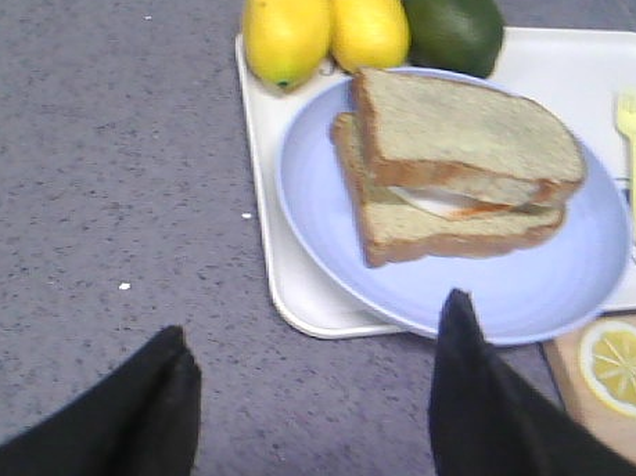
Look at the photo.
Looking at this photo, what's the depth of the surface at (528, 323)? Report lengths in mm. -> 393 mm
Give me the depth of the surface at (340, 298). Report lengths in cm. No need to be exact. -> 40 cm
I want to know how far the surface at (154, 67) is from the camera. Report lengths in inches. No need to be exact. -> 19 in
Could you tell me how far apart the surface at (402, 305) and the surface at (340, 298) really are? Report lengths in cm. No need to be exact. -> 4 cm
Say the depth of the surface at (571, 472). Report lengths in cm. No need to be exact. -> 8 cm
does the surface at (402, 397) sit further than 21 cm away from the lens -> Yes
